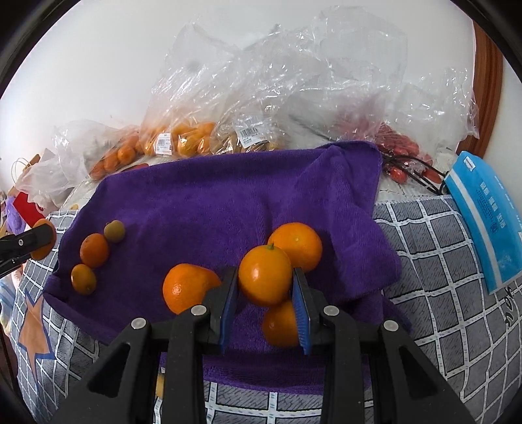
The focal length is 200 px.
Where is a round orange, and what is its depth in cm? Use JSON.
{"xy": [299, 242], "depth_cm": 13.6}
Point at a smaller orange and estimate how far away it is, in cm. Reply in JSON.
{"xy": [95, 246], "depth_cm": 15.9}
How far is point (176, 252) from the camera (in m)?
0.176
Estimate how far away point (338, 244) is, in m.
0.146
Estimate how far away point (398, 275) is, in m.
0.098
